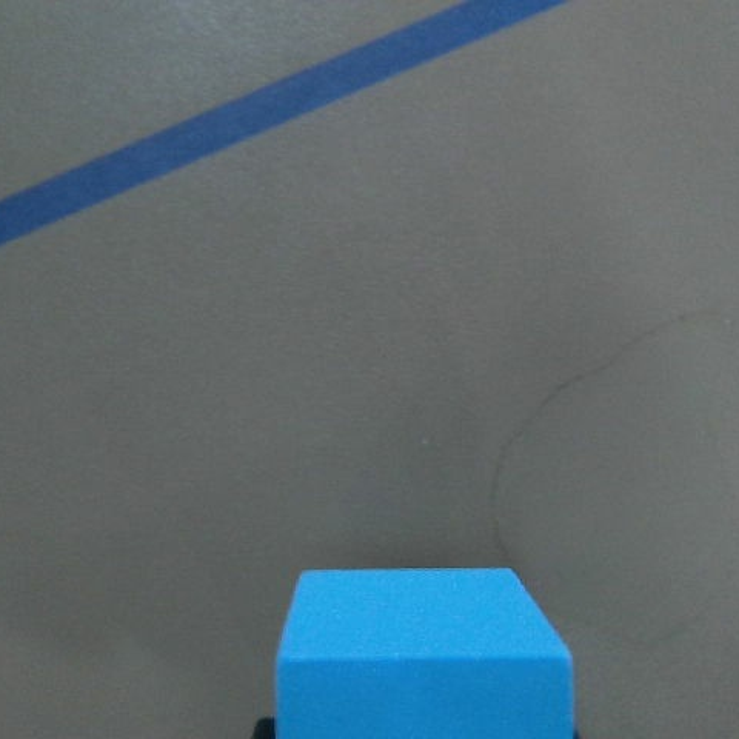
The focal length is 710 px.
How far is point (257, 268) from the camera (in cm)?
17.9
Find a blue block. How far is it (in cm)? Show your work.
Location: (390, 653)
Edges: (279, 654), (568, 654)
Size in pixels = 568 − 279 = 289 px
Actual size ≈ 4.9 cm
Depth = focal length × actual size / size in pixels = 710 × 4.9 / 289 = 12.0 cm
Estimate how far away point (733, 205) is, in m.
0.184
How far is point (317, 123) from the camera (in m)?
0.179
